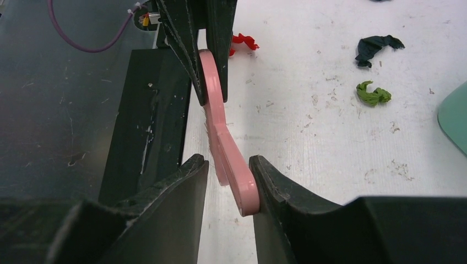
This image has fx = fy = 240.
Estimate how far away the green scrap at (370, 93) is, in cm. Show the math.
Physical span ~ 5.0 cm
Endpoints: (358, 85), (384, 102)
Span in the image = sqrt((384 - 358)**2 + (102 - 85)**2) = 31 px
Depth = focal length * physical span / span in the image = 240 * 5.0 / 31 = 38.7 cm
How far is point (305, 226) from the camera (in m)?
0.045
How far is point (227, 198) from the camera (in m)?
0.380
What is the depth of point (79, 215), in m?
0.031
